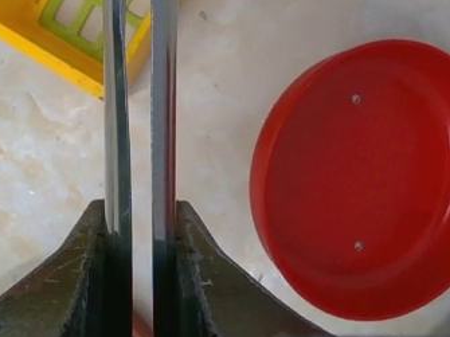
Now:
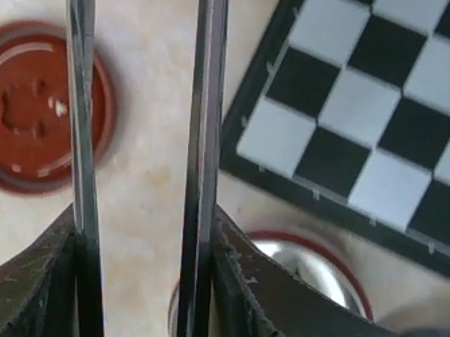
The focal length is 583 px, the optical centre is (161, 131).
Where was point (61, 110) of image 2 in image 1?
out of view
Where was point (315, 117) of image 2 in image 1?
out of view
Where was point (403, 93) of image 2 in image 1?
out of view
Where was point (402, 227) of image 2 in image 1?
out of view
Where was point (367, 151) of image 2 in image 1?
out of view
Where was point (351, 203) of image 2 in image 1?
out of view
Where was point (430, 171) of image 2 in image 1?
out of view
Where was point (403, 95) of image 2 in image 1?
out of view
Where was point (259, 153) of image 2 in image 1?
out of view
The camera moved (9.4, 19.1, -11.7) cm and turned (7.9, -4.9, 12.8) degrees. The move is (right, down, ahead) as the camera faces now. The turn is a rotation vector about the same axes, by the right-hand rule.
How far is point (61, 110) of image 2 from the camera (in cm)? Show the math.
Match in image 1: out of view, so can't triangulate
Depth: about 38.8 cm
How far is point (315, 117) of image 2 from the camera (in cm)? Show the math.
Match in image 1: out of view, so can't triangulate
Depth: about 34.2 cm
